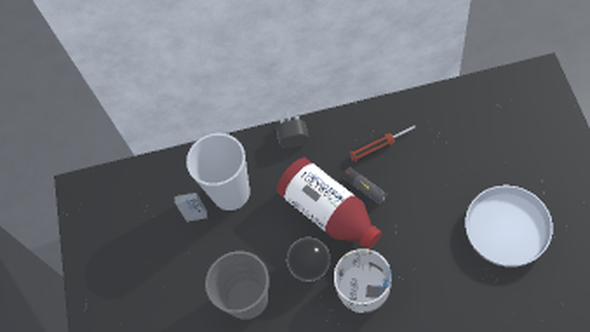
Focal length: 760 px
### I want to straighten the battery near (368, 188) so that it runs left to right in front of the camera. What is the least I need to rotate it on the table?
41 degrees

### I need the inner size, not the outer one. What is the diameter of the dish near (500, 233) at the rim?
111 mm

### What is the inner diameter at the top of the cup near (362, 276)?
68 mm

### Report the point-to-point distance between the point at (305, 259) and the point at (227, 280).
109 mm

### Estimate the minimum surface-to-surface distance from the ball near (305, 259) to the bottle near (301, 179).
15 mm

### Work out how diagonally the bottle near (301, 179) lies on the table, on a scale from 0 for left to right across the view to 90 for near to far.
43 degrees

